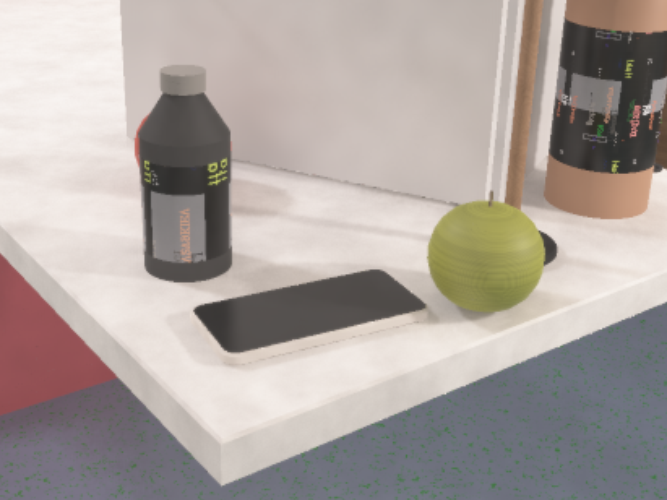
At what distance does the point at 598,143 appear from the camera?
774 mm

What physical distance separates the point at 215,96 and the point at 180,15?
77 millimetres

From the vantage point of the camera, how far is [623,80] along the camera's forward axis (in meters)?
0.749

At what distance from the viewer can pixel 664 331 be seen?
2464 millimetres

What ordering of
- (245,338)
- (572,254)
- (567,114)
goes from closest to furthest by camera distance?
1. (245,338)
2. (572,254)
3. (567,114)

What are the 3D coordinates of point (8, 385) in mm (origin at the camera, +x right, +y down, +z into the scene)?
(-669, 278, 2057)

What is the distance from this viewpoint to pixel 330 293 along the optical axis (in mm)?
647

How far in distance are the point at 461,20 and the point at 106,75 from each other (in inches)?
21.70

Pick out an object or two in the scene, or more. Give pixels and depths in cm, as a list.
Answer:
- bottle [619, 34]: 73.6 cm
- phone [305, 315]: 61.8 cm

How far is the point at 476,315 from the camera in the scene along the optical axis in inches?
25.23

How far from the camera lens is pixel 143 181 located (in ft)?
2.157

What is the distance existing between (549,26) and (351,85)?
0.187 m

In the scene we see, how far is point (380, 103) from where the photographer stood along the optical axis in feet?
2.658

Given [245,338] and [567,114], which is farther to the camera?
[567,114]

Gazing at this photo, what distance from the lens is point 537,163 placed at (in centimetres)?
91.5

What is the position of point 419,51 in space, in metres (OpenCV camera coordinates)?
(0.069, -0.160, 0.778)

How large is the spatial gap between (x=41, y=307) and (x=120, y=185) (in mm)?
1282
